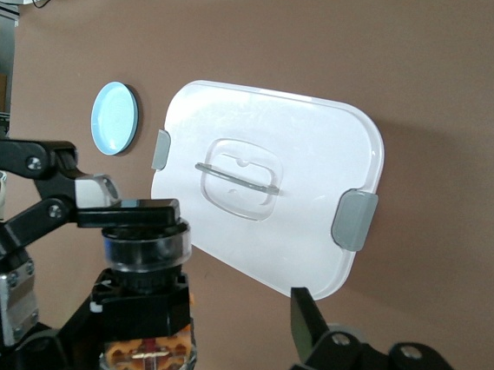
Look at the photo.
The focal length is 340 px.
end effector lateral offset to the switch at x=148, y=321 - left by 2.0 centimeters
